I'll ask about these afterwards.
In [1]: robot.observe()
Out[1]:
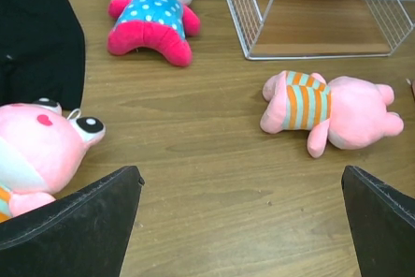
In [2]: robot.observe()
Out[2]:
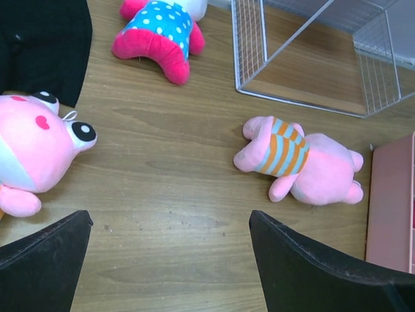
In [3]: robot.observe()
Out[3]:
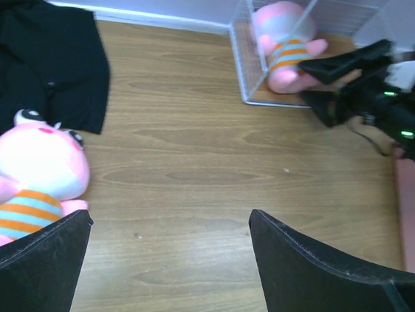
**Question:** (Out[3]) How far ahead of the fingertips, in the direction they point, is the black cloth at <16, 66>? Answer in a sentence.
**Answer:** The fingertips would draw level with the black cloth at <16, 66> after a forward move of 32.6 centimetres.

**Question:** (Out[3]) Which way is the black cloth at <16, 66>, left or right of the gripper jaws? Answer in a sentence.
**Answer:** To center on the black cloth at <16, 66>, the arm must translate left.

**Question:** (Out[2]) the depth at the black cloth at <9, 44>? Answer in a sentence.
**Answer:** Judging by eye, the black cloth at <9, 44> is 36.0 centimetres from the camera.

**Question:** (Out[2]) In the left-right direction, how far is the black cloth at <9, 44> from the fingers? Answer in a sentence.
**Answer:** For the fingers to line up with the black cloth at <9, 44>, the hand should shift 20.9 centimetres left.

